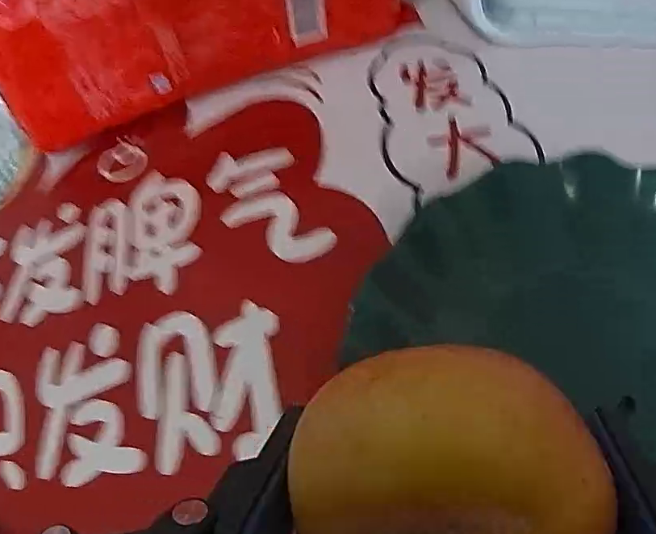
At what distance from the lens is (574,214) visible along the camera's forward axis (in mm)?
212

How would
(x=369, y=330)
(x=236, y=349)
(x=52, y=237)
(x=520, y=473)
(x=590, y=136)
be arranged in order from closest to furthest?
1. (x=520, y=473)
2. (x=369, y=330)
3. (x=236, y=349)
4. (x=590, y=136)
5. (x=52, y=237)

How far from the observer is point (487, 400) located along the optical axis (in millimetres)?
72

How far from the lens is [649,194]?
0.205 m

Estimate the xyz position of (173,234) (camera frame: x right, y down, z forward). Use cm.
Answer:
(-8.5, -1.8, 26.3)

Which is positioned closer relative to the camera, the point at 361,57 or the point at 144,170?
the point at 144,170

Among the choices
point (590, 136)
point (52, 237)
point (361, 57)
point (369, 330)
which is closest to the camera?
point (369, 330)

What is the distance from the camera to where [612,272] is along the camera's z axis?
201mm

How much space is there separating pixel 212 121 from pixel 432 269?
18.3 cm

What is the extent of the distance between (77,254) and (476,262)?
223 mm

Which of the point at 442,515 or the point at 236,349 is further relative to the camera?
the point at 236,349

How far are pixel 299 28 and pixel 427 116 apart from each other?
10.2cm

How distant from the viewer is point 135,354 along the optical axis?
230 mm

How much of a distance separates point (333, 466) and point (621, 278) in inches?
7.21

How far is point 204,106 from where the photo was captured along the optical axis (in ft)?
1.036

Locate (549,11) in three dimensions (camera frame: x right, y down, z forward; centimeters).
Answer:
(14.8, -18.7, 29.8)

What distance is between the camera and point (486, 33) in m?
0.305

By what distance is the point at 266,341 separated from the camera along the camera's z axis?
223mm

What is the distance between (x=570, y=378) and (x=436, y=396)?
0.450 ft

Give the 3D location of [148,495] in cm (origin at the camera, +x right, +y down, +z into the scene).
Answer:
(-8.5, 9.7, 19.4)

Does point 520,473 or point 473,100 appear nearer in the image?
point 520,473

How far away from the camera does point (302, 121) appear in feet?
0.960

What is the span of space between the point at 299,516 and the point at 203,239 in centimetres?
19.5
